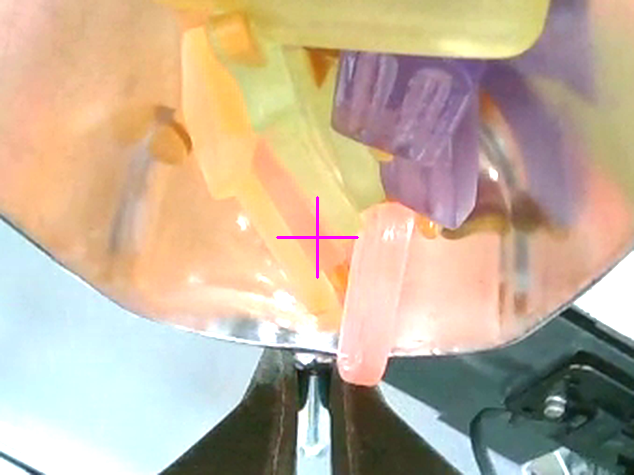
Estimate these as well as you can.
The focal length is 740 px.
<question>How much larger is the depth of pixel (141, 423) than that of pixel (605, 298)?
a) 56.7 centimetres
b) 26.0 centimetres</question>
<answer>b)</answer>
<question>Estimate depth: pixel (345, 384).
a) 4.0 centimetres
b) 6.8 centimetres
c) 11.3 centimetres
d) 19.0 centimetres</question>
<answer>c)</answer>
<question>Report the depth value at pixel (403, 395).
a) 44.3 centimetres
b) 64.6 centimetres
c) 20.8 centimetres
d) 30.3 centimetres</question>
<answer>a)</answer>
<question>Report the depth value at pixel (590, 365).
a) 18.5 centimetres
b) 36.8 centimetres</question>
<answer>b)</answer>
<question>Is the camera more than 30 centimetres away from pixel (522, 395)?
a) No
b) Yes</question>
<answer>b)</answer>
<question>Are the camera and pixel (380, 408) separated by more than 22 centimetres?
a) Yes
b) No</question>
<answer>b)</answer>
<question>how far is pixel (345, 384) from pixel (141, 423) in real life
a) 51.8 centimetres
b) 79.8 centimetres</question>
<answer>a)</answer>
